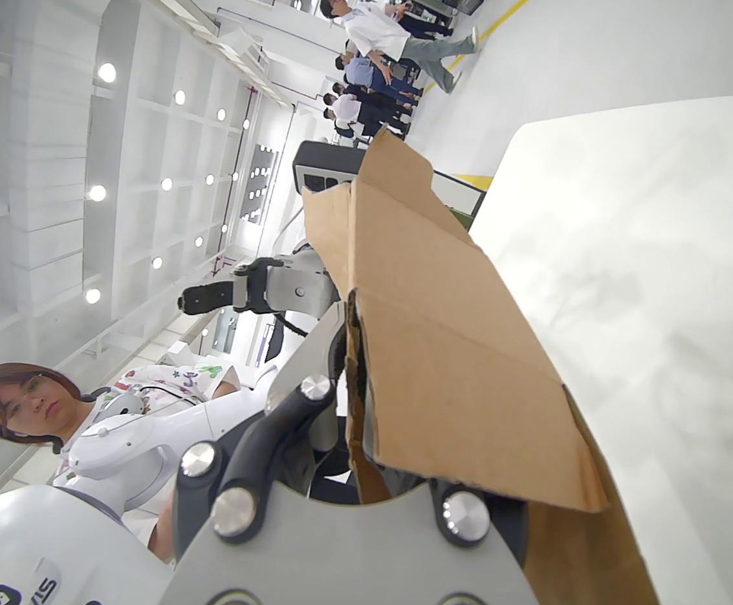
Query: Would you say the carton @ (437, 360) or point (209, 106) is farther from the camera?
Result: Point (209, 106).
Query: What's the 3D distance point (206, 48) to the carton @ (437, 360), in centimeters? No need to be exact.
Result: 665 cm.
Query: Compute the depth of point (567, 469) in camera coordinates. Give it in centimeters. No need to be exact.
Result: 8 cm.
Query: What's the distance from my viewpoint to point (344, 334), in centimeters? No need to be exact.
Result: 11 cm.
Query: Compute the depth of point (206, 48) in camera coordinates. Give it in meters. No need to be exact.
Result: 4.59 m.
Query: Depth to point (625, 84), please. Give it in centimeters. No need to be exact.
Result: 99 cm.
